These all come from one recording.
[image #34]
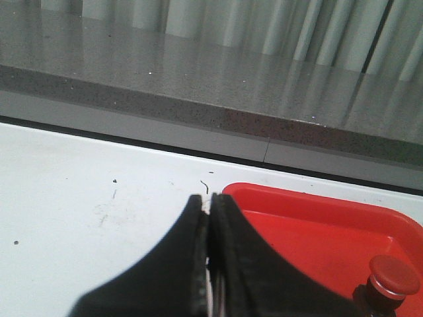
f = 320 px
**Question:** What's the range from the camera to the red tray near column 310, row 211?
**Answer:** 0.441 metres

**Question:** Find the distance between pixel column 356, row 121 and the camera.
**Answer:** 0.581 metres

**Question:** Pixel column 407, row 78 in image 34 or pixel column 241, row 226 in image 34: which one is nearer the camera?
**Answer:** pixel column 241, row 226 in image 34

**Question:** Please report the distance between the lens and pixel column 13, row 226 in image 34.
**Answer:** 0.340 metres

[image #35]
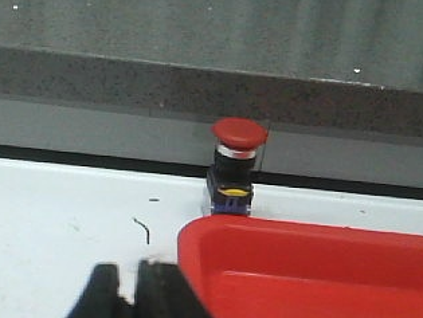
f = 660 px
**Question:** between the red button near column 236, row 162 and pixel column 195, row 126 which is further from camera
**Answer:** pixel column 195, row 126

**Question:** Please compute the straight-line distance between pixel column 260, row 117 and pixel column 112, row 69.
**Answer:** 0.126 metres

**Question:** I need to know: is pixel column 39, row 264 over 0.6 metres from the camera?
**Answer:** no

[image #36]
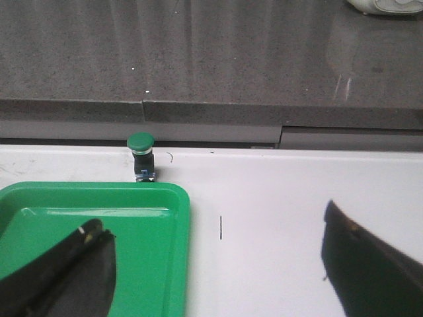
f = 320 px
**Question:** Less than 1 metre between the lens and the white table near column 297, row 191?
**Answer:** yes

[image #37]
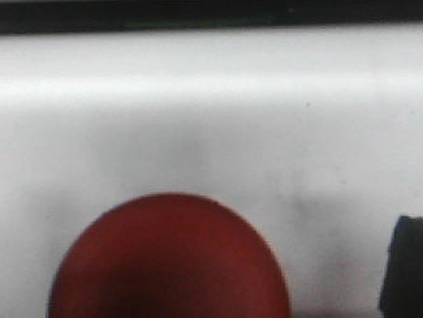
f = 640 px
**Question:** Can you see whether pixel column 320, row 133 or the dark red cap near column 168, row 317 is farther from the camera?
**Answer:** pixel column 320, row 133

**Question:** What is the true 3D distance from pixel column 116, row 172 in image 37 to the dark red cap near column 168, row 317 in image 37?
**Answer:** 0.078 metres

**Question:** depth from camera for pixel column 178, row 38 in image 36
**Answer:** 0.689 metres

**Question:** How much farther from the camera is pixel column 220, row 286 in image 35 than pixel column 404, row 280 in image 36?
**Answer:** 0.356 metres

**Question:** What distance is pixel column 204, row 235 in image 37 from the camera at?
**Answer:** 0.117 metres

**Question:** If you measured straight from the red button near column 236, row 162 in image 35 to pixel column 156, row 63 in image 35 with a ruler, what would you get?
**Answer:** 0.109 metres

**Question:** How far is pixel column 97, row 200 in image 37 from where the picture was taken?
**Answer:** 0.182 metres

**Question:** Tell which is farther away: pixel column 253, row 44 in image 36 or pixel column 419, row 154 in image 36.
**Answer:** pixel column 253, row 44 in image 36

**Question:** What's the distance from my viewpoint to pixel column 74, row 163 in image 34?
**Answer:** 0.473 metres

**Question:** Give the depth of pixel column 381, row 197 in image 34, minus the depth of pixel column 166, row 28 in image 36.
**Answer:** -0.174 metres

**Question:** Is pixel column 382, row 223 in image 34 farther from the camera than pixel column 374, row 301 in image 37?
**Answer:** yes

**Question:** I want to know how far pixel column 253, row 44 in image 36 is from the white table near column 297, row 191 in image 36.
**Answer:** 0.343 metres

